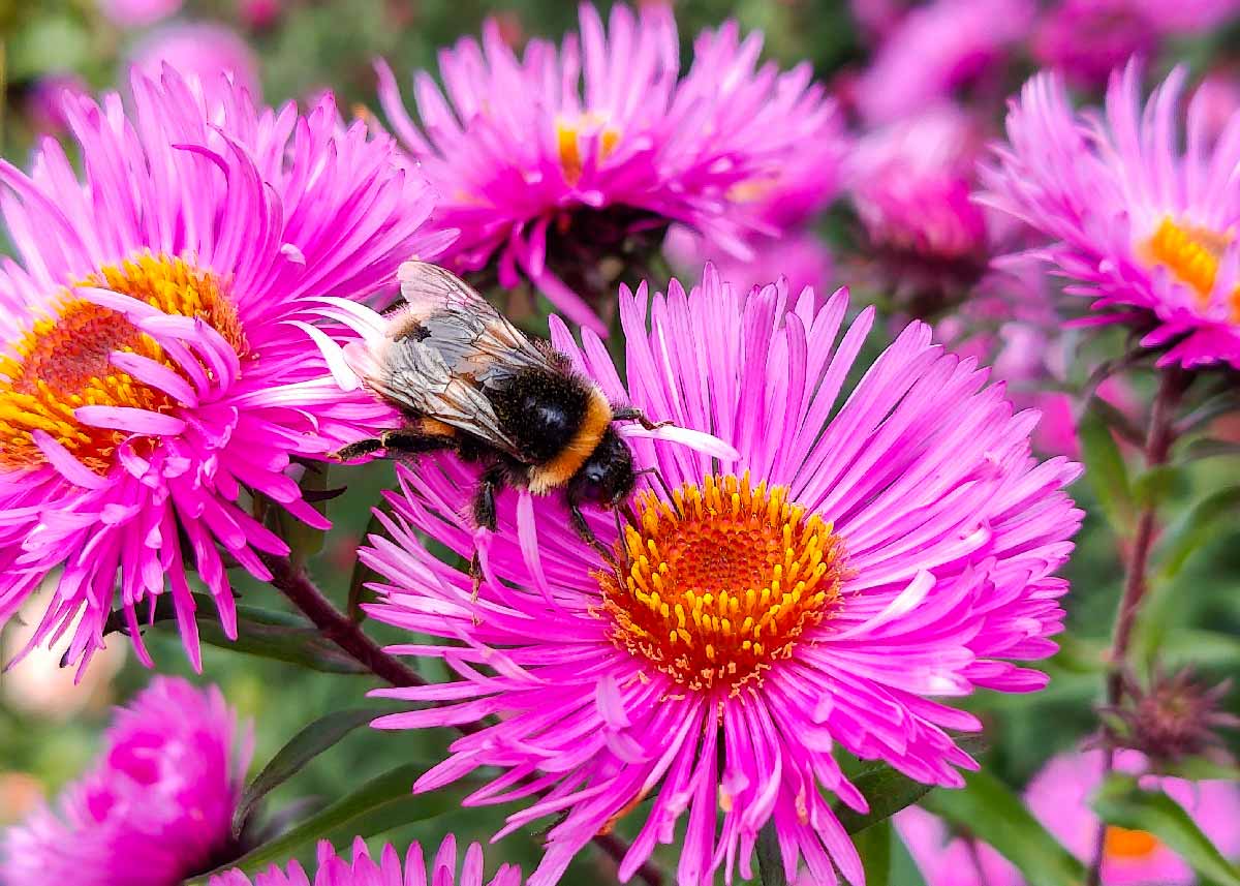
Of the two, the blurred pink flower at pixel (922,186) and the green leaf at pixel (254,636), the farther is the blurred pink flower.
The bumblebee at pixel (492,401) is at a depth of 0.103 metres.
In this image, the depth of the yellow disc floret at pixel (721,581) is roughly 0.109 metres.
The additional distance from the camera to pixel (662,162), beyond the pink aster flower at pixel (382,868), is 0.022 metres.
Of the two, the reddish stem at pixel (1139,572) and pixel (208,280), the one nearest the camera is pixel (208,280).
